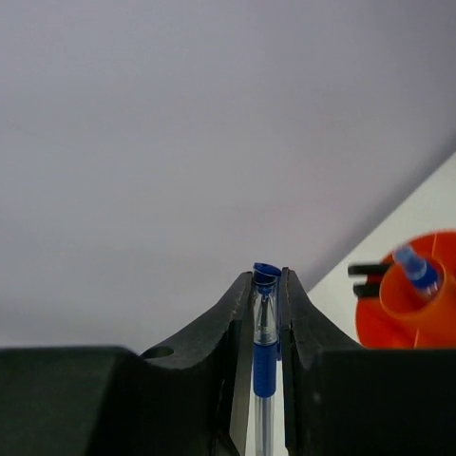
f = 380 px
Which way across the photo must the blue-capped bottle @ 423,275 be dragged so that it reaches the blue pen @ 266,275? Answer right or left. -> Left.
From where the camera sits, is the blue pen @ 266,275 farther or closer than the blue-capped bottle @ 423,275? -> Closer.
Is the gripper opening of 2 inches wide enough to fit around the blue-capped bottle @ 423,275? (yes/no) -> Yes.
